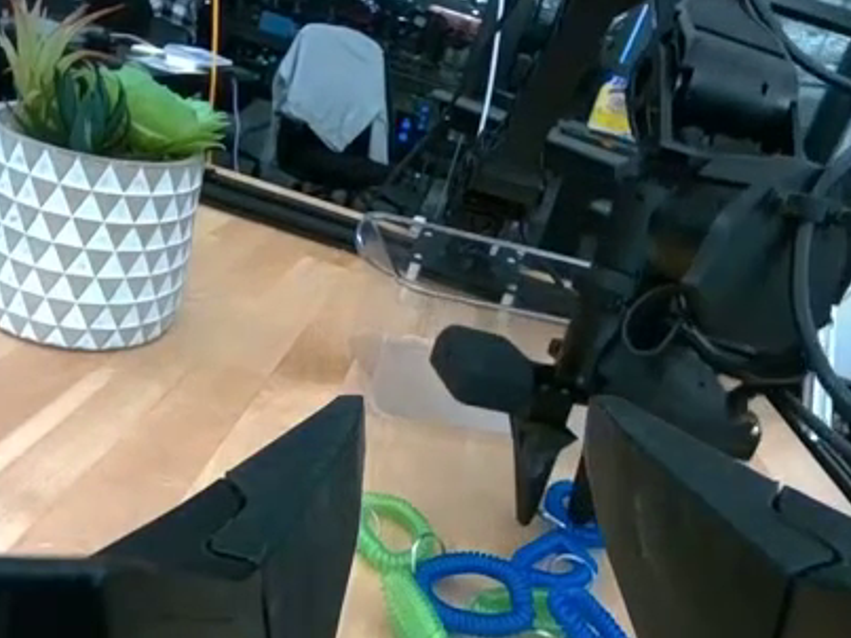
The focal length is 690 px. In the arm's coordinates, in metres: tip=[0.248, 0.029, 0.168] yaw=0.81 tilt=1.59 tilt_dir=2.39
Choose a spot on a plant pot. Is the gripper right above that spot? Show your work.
Plant pot: pixel (83, 214)
Going straight down, the gripper lands: below the picture
Offset right in the picture ≈ -0.179 m
Offset up in the picture ≈ 0.289 m
Picture right, in the arm's axes = (cos(yaw), sin(yaw)) = (cos(0.81), sin(0.81)) = (0.689, 0.724)
Picture up, in the arm's axes = (-sin(yaw), cos(yaw)) = (-0.724, 0.689)
Move = offset right × picture right + offset up × picture up = -0.179 × (0.689, 0.724) + 0.289 × (-0.724, 0.689) = (-0.333, 0.070) m
Target = tip + move = (0.248, 0.029) + (-0.333, 0.070) = (-0.085, 0.099) m
Length of the move = √((-0.333)² + 0.070²) = 0.340 m
Lined up (within 0.02 m)? 0.340 ≥ 0.02, so no
